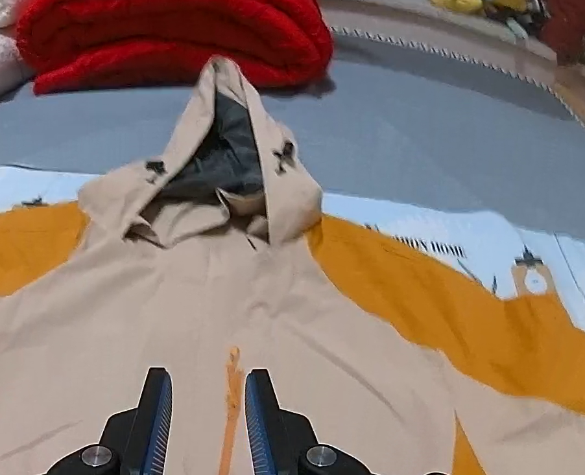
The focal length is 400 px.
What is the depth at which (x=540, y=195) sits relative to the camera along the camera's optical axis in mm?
564

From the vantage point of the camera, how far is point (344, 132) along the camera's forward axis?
602mm

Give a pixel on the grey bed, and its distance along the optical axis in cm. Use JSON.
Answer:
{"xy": [430, 146], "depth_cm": 60.8}

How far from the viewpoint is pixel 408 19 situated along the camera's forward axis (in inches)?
39.44

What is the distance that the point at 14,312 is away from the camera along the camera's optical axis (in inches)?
11.12

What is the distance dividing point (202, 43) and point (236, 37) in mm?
60

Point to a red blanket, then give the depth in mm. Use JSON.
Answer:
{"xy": [171, 17], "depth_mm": 566}

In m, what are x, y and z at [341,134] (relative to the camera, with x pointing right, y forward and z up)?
(0.078, 0.595, 0.155)

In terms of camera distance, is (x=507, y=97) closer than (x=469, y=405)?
No

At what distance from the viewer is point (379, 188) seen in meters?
0.505

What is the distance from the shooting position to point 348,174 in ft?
1.700

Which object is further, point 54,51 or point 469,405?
point 54,51

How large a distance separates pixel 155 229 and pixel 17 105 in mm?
513

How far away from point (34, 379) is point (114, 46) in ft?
1.897

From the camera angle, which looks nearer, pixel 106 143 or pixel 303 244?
pixel 303 244

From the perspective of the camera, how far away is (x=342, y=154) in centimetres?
55.2

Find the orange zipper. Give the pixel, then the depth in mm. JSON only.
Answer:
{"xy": [226, 451], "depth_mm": 246}

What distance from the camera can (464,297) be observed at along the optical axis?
37.6cm

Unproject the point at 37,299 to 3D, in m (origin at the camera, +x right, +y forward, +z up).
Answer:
(-0.218, 0.294, -0.052)

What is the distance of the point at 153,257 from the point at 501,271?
0.379 m
